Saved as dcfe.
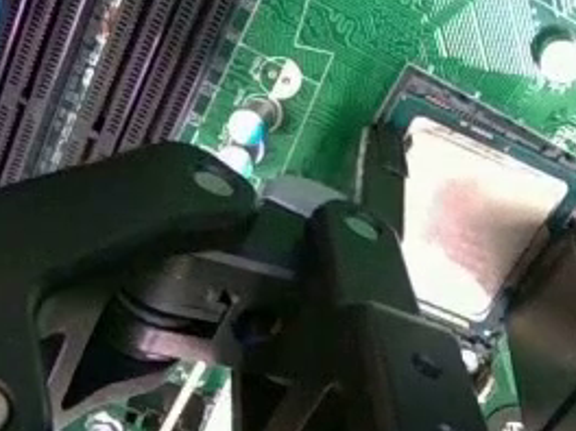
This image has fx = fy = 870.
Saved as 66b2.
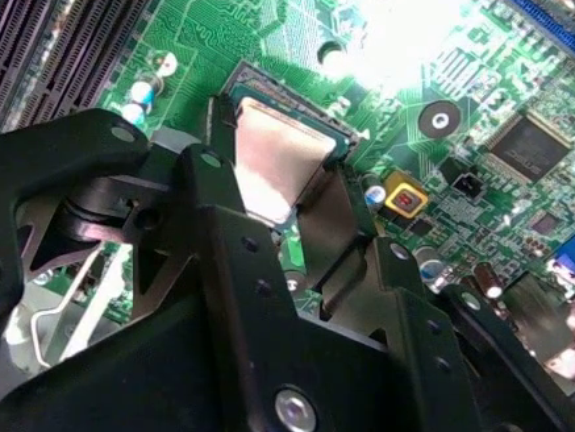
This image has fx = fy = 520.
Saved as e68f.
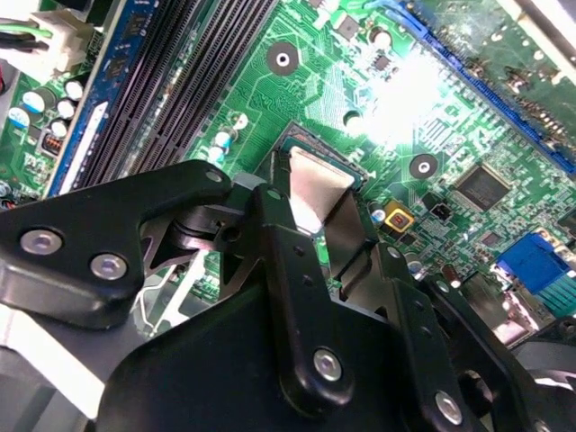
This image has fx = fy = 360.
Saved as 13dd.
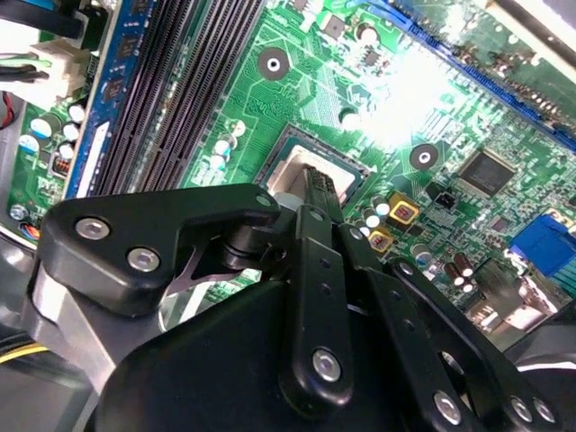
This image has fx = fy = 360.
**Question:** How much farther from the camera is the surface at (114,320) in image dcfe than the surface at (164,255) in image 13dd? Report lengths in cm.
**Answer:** 3.4cm

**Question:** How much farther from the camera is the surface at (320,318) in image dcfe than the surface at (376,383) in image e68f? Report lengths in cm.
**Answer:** 2.7cm

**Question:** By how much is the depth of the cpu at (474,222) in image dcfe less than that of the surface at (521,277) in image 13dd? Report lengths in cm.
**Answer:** 3.4cm

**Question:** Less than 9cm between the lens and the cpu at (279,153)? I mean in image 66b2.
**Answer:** no

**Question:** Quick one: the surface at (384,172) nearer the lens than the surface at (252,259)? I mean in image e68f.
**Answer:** no

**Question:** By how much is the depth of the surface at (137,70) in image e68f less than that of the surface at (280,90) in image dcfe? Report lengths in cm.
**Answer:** 2.3cm

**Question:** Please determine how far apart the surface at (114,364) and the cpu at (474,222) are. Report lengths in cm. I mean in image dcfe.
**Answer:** around 7.1cm

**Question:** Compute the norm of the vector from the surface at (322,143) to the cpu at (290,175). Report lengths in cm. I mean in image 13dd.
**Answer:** around 2.0cm

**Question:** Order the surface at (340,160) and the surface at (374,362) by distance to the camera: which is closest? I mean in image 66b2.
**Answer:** the surface at (374,362)

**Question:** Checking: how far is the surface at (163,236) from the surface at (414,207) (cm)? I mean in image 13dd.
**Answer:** around 11.7cm

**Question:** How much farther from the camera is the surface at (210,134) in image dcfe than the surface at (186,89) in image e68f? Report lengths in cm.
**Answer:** 2.3cm

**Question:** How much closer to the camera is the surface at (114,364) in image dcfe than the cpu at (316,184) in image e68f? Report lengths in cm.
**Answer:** 4.3cm

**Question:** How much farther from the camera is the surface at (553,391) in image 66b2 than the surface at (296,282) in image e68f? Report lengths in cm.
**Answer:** 2.9cm

